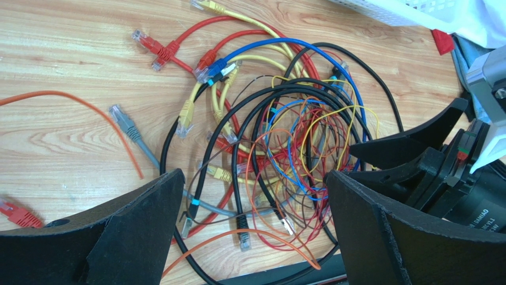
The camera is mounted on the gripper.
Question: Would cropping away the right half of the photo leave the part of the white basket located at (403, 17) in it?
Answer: No.

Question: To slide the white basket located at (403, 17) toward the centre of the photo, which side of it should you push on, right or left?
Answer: Right.

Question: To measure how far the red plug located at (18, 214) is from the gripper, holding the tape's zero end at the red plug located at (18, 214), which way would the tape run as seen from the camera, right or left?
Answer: Right.

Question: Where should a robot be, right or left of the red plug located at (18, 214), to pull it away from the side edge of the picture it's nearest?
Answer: Right.

